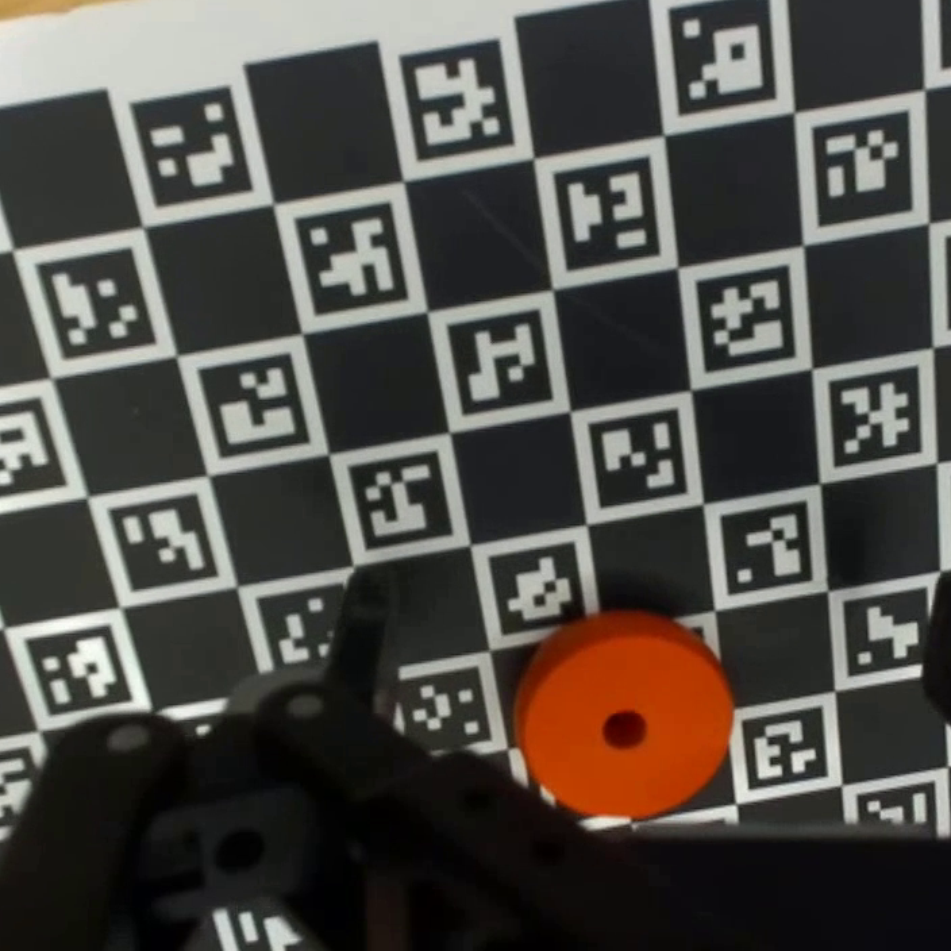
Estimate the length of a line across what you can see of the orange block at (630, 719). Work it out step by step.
Actual size ≈ 3.8 cm
Endpoints: (549, 634), (699, 791)
Size in the image = √((699 - 549)² + (791 - 634)²) = 217 px
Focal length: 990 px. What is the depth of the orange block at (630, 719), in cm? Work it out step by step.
Distance from the camera = focal length · actual size / size in the image = 990 · 3.8 / 217 = 17.3 cm
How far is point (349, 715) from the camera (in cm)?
11.3
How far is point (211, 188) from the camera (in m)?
0.149
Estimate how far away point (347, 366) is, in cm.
15.7
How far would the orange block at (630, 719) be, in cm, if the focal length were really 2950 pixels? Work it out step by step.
Distance from the camera = focal length · actual size / size in the image = 2950 · 3.8 / 217 = 51.7 cm
